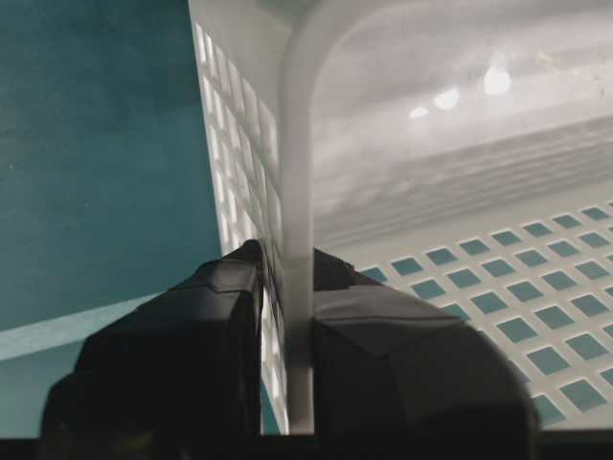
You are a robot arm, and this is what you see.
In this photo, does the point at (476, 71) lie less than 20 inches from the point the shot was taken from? Yes.
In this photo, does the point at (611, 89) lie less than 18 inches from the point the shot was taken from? Yes.
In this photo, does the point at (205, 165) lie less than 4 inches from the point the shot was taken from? No.
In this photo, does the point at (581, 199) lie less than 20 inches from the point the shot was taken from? Yes.
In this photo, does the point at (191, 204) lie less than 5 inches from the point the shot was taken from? No.
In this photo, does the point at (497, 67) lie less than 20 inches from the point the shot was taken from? Yes.
